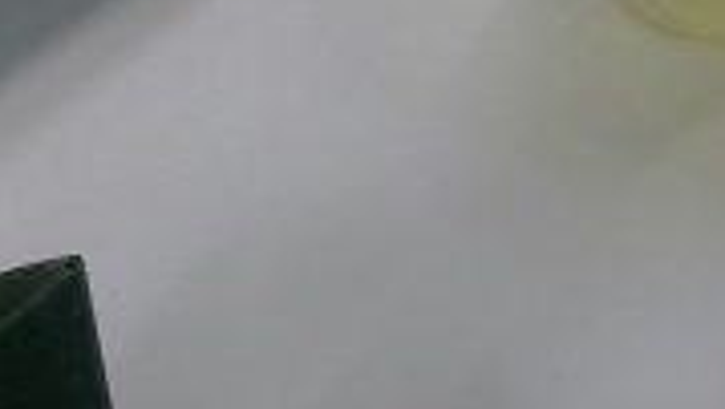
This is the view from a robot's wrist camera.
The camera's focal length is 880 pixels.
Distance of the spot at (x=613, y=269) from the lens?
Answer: Looks like 15 cm.
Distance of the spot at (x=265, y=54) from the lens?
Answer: Looks like 20 cm.
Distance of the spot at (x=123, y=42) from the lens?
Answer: Looks like 21 cm.
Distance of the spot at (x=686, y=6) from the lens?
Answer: Looks like 18 cm.
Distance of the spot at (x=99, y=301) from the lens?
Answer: Looks like 17 cm.
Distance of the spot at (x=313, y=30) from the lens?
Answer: Looks like 20 cm.
